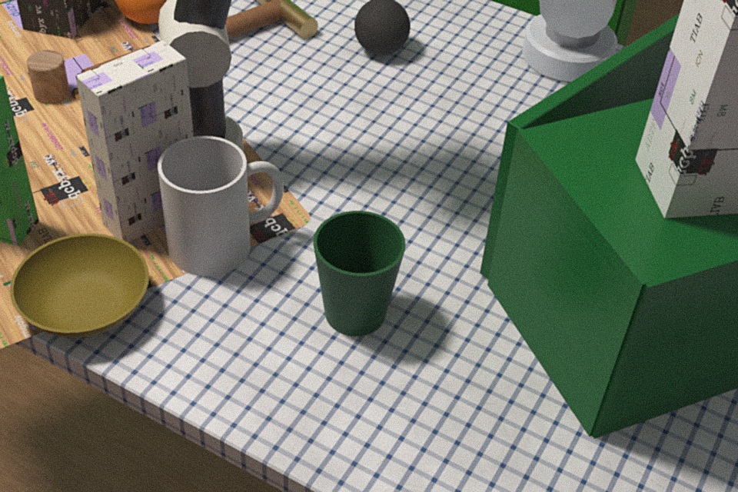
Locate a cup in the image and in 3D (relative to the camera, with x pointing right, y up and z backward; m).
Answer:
(359,254), at (-0.009, -0.007, -0.928)

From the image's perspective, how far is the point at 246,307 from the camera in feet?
3.08

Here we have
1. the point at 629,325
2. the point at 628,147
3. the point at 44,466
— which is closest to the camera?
the point at 629,325

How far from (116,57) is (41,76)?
9.3cm

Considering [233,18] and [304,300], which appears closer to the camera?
[304,300]

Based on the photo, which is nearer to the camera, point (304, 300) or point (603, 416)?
point (603, 416)

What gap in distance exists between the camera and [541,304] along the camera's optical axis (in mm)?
877

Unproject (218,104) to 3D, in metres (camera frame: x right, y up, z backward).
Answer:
(-0.148, 0.140, -1.014)

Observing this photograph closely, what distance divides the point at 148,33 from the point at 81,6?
0.08m

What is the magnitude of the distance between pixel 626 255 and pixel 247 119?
52.4cm

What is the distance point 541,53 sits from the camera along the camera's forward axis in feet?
3.93

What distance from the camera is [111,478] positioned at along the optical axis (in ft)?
5.67

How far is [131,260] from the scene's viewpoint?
0.94 m

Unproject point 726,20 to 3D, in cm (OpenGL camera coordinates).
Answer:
(23.0, 14.5, -65.9)

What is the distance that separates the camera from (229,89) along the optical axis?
1168 millimetres

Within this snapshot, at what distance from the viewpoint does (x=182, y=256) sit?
0.95 meters

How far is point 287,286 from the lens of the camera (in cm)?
95.9

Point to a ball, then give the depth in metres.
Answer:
(382, 26), 1.181 metres

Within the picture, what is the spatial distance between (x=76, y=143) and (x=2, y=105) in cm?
19.8
